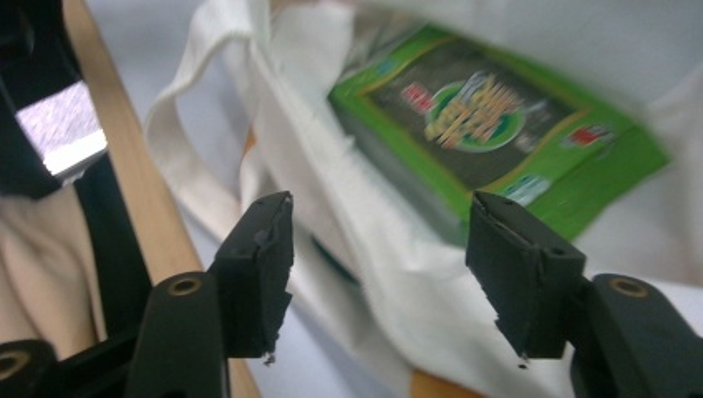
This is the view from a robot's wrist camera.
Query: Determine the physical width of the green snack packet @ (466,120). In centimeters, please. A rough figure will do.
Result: 15 cm
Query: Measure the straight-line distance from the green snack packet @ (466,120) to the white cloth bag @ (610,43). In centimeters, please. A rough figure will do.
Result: 8 cm
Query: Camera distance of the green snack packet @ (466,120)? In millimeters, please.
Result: 196 mm
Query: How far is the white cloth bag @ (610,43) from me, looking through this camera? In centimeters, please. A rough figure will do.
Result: 18 cm
